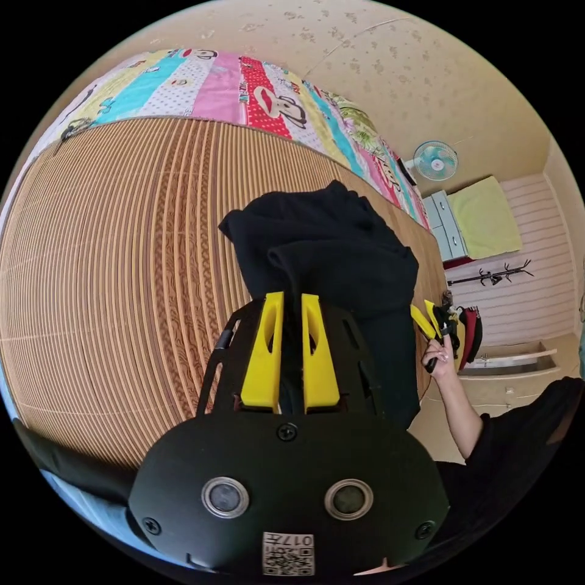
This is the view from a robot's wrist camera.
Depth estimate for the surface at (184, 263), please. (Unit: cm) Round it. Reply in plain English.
Around 16 cm.
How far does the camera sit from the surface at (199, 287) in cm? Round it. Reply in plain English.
The depth is 16 cm.
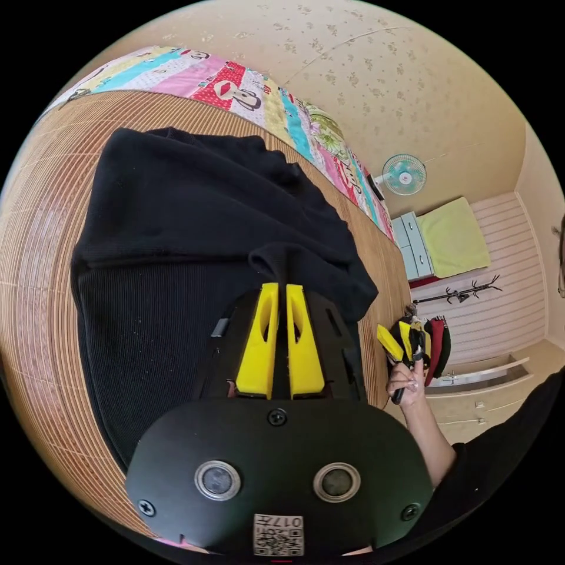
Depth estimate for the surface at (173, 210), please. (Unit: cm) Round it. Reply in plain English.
Around 14 cm.
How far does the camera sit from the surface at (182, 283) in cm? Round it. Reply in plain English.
The depth is 15 cm.
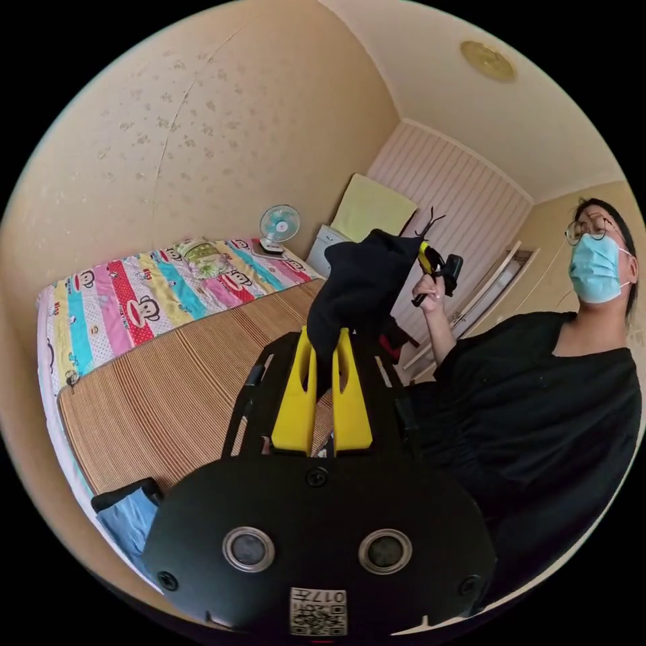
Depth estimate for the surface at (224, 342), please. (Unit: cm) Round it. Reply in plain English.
Around 79 cm.
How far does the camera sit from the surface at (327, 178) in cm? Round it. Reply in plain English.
The depth is 185 cm.
